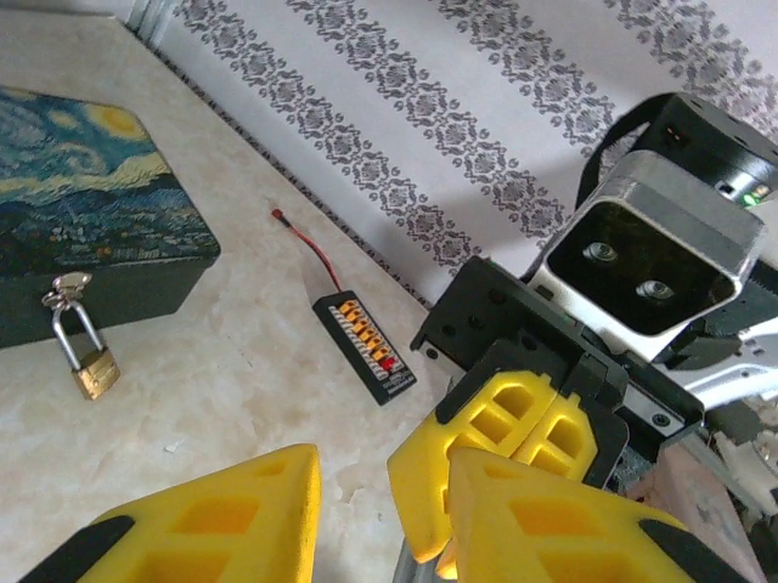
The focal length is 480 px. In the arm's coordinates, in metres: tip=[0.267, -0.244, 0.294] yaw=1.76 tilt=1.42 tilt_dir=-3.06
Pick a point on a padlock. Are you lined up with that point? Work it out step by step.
Padlock: at (95, 373)
Spot straight below the gripper: below the picture
Gap right in the picture ≈ -0.061 m
Gap up in the picture ≈ 0.179 m
Picture right, in the arm's axes = (cos(yaw), sin(yaw)) = (cos(1.76), sin(1.76)) = (-0.188, 0.982)
Picture up, in the arm's axes = (-sin(yaw), cos(yaw)) = (-0.982, -0.188)
Move = gap right × picture right + gap up × picture up = -0.061 × (-0.188, 0.982) + 0.179 × (-0.982, -0.188) = (-0.164, -0.094) m
Goal = tip + move = (0.267, -0.244) + (-0.164, -0.094) = (0.103, -0.338) m
Distance to move = √((-0.164)² + (-0.094)²) = 0.189 m
Lined up (within 0.02 m)? 0.189 ≥ 0.02, so no
